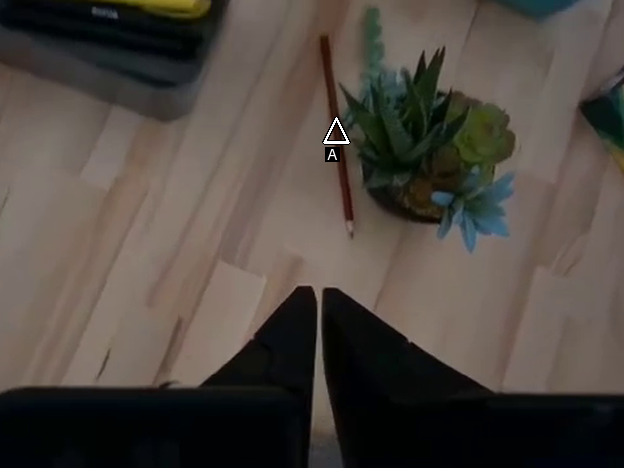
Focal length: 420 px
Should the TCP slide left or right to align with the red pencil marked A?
right

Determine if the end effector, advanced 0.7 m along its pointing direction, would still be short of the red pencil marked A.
nope

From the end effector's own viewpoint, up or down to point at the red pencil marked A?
up

